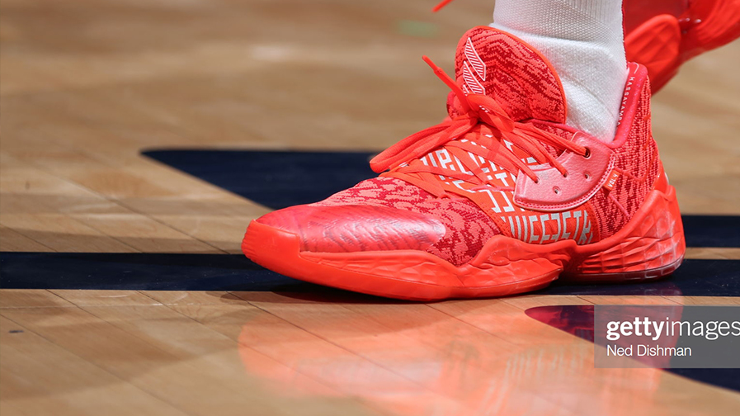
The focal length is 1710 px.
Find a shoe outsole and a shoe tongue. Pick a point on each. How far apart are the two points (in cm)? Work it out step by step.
Shoe outsole: pixel (491, 262), depth ≈ 121.6 cm
Shoe tongue: pixel (508, 76), depth ≈ 124.9 cm
Gap across the image ≈ 13.4 cm
Depth gap = 124.9 − 121.6 = 3.3 cm
Distance = √(gap across the image² + depth gap²) = √(13.4² + 3.3²) = 13.8 cm
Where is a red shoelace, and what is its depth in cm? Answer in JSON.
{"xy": [470, 139], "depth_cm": 125.1}
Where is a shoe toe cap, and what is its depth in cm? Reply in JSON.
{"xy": [356, 227], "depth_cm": 117.4}
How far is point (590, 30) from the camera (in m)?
1.256
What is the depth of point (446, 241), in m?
1.195
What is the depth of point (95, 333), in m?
1.118
